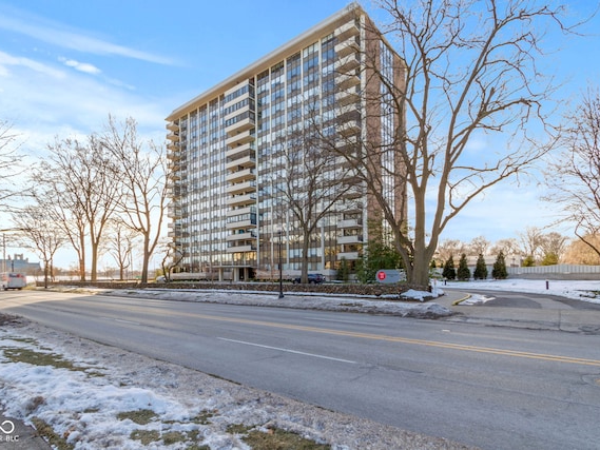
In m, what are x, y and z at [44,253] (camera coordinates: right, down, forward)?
(-32.63, 3.63, 45.92)

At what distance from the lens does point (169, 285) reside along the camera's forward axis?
36128 millimetres

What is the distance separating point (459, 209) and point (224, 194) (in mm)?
62354

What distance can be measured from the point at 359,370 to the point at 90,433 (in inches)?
177

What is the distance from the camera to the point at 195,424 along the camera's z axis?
399 cm

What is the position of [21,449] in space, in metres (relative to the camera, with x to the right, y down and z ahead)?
(-2.90, 2.34, 3.74)

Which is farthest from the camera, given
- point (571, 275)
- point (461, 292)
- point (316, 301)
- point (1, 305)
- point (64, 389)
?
point (571, 275)

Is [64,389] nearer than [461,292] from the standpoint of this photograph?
Yes

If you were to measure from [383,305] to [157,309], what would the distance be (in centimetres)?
1219

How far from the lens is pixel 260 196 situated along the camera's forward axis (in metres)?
69.5

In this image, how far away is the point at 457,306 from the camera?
60.5 feet

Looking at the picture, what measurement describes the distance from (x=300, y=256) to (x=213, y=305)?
39562 mm

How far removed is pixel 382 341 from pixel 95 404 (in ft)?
22.5

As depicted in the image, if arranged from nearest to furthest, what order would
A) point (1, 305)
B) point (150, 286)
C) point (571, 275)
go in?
point (1, 305), point (150, 286), point (571, 275)

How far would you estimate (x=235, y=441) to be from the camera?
11.7ft

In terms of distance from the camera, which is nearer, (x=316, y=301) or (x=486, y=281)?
(x=316, y=301)

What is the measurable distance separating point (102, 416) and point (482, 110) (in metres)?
21.9

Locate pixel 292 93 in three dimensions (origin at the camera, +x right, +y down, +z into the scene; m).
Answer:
(-1.33, -24.35, 65.17)

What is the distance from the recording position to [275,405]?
4779mm

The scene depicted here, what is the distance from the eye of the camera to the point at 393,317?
1511 centimetres

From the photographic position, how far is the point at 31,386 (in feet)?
17.7

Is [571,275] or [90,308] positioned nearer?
[90,308]

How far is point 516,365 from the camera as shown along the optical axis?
22.6 feet
